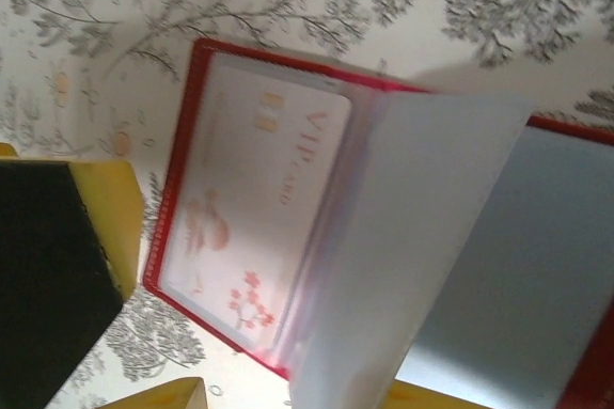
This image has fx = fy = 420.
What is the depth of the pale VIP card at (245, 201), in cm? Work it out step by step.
Real size ≈ 9.1 cm
Edge pixels: (208, 322), (283, 80)
Apparent size = √((283 - 208)² + (322 - 80)²) = 253 px
Distance = focal length · real size / apparent size = 420 · 9.1 / 253 = 15.1 cm
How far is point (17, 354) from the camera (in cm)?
8.0
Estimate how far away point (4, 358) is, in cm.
7.8
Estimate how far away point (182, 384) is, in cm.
8.5
